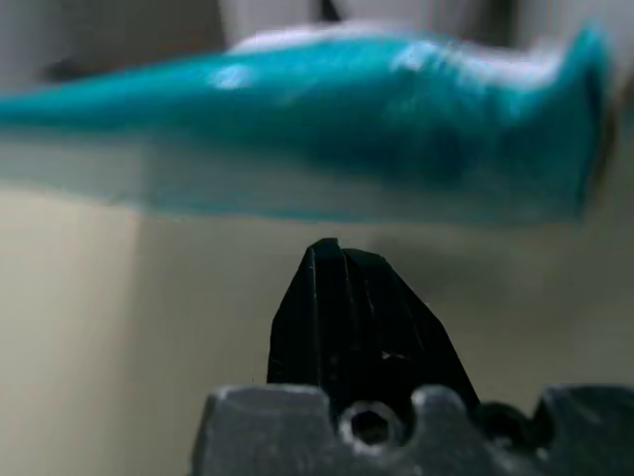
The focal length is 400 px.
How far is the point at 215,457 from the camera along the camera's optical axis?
43 millimetres

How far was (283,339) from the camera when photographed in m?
0.067

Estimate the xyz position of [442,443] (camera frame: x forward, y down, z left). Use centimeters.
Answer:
(4.5, 2.4, -1.4)

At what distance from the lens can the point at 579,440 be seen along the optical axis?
0.151 ft

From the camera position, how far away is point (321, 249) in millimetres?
79

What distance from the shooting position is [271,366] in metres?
0.064

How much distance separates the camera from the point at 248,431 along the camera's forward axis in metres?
0.045

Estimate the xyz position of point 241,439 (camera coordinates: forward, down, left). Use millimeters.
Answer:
(44, 23, 8)

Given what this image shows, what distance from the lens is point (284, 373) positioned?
62 mm

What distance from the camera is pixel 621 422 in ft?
0.155

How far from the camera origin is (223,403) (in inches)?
1.88

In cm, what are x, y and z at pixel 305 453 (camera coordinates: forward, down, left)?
(4.4, 2.4, 0.1)
